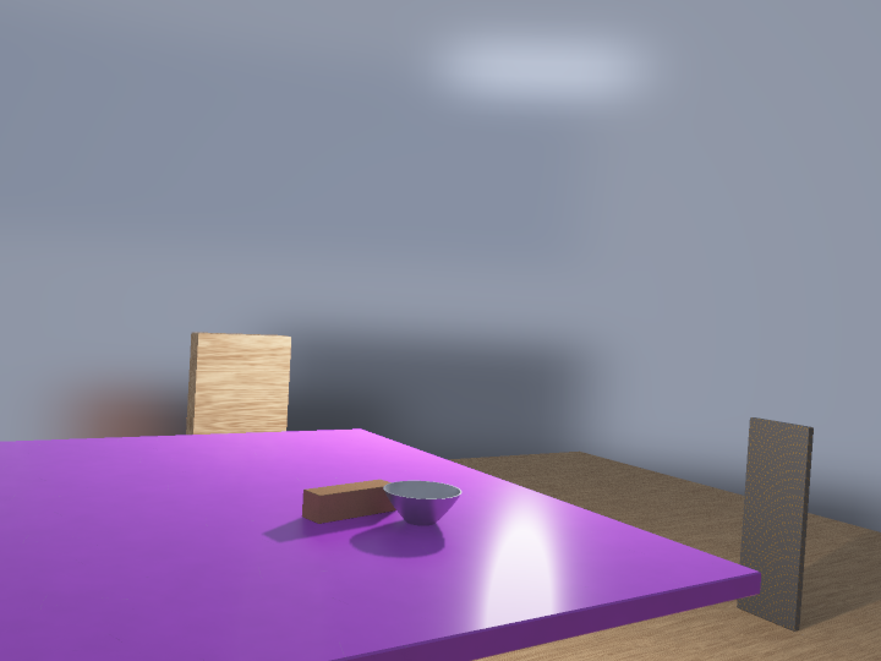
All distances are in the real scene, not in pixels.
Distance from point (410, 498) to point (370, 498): 4 inches
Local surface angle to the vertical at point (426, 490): 33°
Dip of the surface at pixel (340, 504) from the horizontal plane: 90°
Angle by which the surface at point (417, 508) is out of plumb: 36°
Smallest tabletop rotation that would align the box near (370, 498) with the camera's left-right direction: 43°
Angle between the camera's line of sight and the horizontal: 1°
